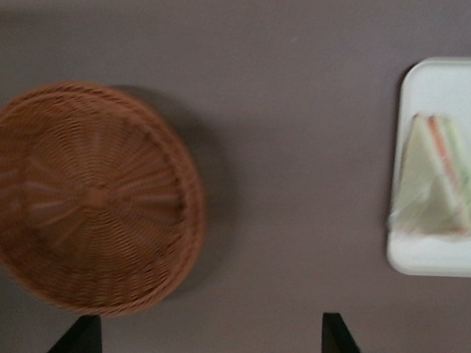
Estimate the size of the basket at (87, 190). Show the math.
Real span ~ 28.8 cm
Edge pixels: (10, 104), (168, 293)
Span in the image = sqrt((168 - 10)**2 + (293 - 104)**2) = 246 px
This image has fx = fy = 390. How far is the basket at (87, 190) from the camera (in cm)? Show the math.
Depth = focal length * real span / span in the image = 390 * 28.8 / 246 = 45.7 cm
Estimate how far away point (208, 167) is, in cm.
49.4
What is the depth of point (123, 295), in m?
0.496
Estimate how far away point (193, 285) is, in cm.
53.0
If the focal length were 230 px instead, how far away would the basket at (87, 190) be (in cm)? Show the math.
Depth = focal length * real span / span in the image = 230 * 28.8 / 246 = 26.9 cm
